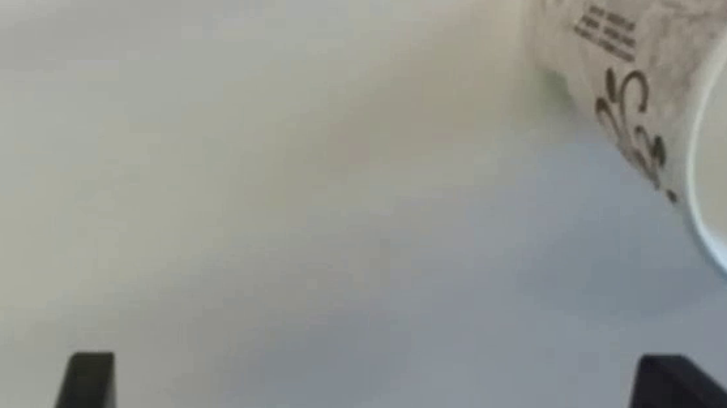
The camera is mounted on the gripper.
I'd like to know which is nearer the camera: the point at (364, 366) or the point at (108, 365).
the point at (108, 365)
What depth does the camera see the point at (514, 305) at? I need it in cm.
roughly 34.9 centimetres
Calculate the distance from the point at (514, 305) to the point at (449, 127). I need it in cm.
roughly 7.4 centimetres
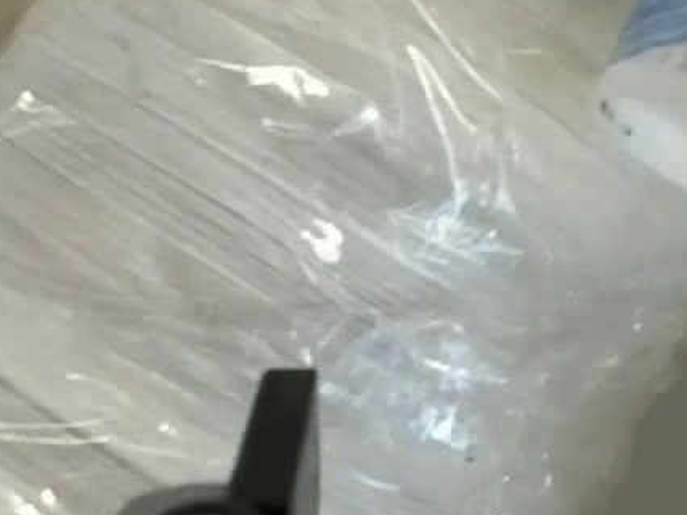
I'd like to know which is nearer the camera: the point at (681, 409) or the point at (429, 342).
the point at (429, 342)
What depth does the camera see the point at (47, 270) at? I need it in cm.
roughly 28.4 centimetres
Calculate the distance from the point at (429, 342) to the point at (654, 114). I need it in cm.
roughly 8.1 centimetres
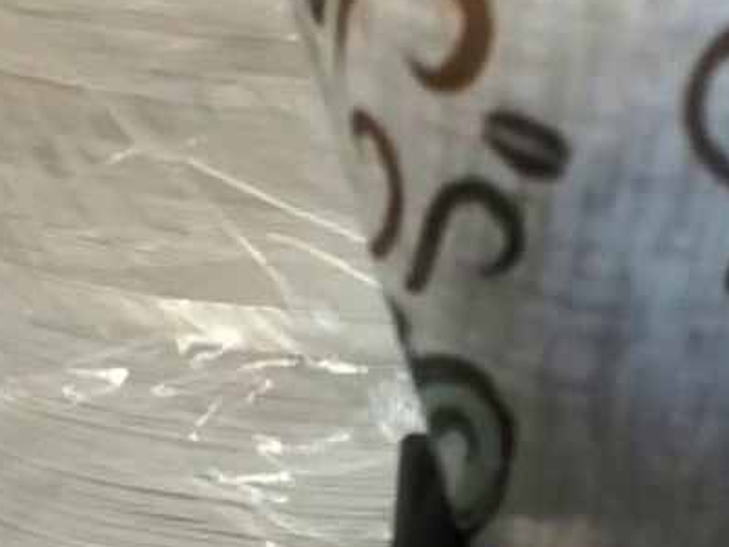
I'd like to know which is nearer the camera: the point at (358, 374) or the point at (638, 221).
the point at (638, 221)
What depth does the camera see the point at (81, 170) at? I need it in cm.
roughly 27.8 centimetres
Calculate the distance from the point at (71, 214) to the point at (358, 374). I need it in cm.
roughly 6.9 centimetres
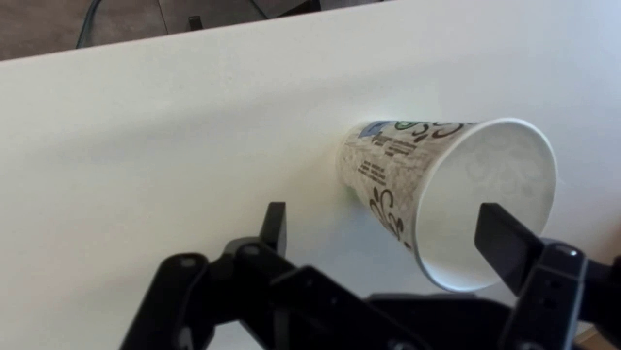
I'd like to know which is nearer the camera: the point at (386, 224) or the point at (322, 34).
the point at (386, 224)
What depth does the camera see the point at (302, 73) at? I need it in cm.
roughly 23.6 centimetres
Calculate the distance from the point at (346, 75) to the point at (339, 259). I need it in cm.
roughly 14.2 centimetres
